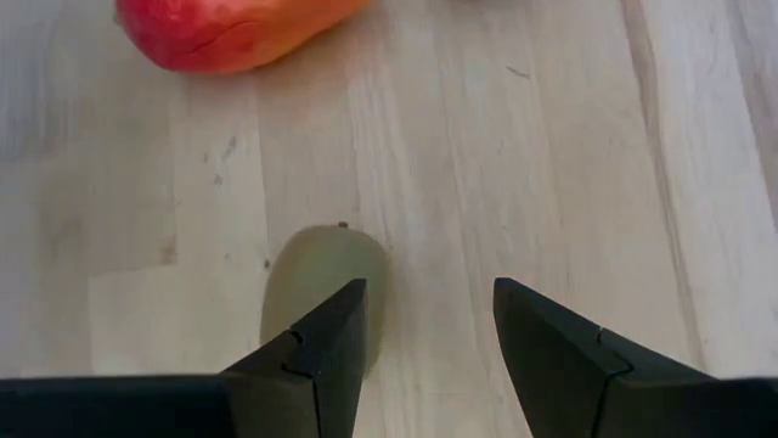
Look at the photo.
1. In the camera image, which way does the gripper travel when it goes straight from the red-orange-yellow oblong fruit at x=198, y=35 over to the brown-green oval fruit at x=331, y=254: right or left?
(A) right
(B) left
A
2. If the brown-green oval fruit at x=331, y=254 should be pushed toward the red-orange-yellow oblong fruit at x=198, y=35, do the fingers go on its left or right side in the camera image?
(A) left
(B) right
B
